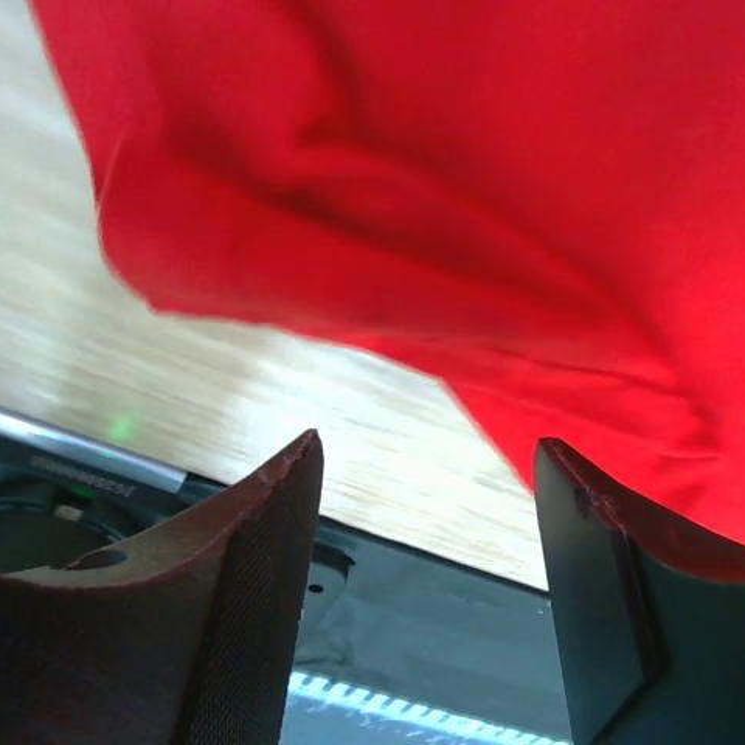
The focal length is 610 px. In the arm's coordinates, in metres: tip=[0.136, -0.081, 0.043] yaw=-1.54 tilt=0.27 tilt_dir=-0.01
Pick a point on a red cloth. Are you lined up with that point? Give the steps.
Red cloth: at (641, 221)
Going straight down, the gripper lands at: (431, 368)
Gap right in the image ≈ 0.053 m
Gap up in the image ≈ 0.045 m
Image right, in the arm's axes = (cos(yaw), sin(yaw)) = (cos(-1.54), sin(-1.54)) = (0.031, -1.000)
Image up, in the arm's axes = (-sin(yaw), cos(yaw)) = (1.000, 0.031)
Move = gap right × image right + gap up × image up = 0.053 × (0.031, -1.000) + 0.045 × (1.000, 0.031) = (0.047, -0.052) m
New position = tip + move = (0.136, -0.081) + (0.047, -0.052) = (0.183, -0.133) m
Distance to move = √(0.047² + (-0.052)²) = 0.070 m
Lined up (within 0.02 m)? 0.070 ≥ 0.02, so no
